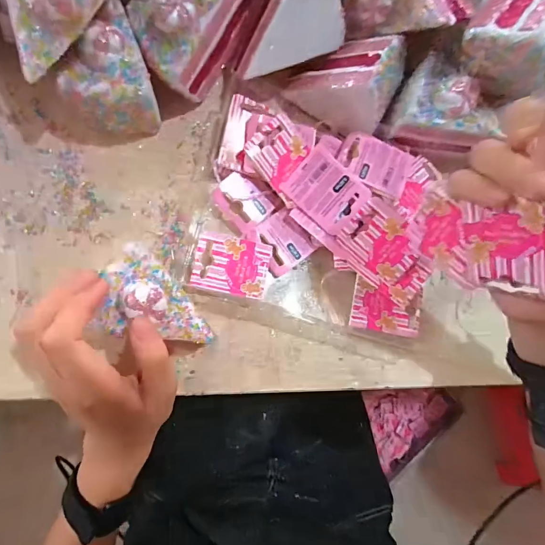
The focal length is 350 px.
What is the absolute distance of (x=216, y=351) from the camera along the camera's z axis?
10.75 inches

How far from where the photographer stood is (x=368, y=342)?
0.295 m

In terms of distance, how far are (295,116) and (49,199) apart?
22.0cm

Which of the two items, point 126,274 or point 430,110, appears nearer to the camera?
point 126,274

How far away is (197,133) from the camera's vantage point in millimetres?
300

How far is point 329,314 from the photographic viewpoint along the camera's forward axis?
0.966 ft

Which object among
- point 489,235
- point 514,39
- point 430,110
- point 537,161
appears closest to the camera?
point 537,161

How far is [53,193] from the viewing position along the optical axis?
0.271m

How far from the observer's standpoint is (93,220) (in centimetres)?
27.2

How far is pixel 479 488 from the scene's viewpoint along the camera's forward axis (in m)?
0.837

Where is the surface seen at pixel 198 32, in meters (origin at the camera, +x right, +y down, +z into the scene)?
(-0.052, -0.165, 0.250)

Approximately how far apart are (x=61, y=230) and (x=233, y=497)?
0.289 meters

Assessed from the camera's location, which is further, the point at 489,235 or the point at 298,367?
the point at 298,367

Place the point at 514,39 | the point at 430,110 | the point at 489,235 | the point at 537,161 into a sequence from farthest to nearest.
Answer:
the point at 430,110, the point at 514,39, the point at 489,235, the point at 537,161

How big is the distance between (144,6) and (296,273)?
224mm

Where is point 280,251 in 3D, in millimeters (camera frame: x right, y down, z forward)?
(6, -16, 289)

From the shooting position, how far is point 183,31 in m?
0.249

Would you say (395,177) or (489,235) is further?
(395,177)

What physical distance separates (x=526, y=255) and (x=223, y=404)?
287mm

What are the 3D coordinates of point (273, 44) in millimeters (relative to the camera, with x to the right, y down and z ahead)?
(0, -168, 271)

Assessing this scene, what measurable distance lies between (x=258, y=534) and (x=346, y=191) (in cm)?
31.4

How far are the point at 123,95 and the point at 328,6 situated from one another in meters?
0.161

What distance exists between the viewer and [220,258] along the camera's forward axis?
0.890 ft
